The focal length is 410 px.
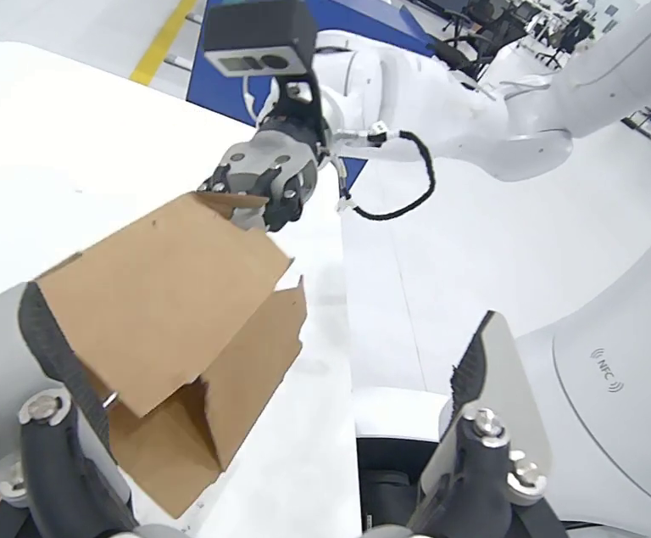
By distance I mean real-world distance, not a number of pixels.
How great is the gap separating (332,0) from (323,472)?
1.124 m

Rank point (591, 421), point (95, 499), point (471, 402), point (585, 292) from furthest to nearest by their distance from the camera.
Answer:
point (585, 292) → point (591, 421) → point (471, 402) → point (95, 499)

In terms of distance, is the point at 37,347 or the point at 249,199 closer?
the point at 37,347

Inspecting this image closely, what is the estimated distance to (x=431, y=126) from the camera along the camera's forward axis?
0.436 meters

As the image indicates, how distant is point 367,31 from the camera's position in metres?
1.136

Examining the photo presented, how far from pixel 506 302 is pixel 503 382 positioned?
7.327 feet

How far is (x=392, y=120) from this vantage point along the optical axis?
0.411 meters

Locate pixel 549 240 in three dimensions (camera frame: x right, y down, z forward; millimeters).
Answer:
(1490, -186, 2904)

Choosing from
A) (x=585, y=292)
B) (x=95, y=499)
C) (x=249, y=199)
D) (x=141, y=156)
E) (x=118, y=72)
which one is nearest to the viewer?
(x=95, y=499)

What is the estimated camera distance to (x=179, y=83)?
213.1cm

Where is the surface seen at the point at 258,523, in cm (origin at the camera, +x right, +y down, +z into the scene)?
(-5.5, 21.4, 32.1)

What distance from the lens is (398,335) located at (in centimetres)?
165.0

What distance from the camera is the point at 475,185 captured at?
2981 mm

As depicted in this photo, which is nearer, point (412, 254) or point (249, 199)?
point (249, 199)

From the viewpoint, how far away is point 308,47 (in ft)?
0.837

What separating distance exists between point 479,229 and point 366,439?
6.568ft

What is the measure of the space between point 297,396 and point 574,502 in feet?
0.837

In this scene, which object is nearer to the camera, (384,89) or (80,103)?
(384,89)

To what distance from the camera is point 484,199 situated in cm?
288.3

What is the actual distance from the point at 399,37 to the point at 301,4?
1052mm

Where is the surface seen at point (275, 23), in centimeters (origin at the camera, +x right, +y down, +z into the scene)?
(-2.9, -14.2, 23.9)

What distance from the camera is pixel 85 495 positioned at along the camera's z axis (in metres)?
0.061

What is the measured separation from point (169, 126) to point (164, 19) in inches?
98.17
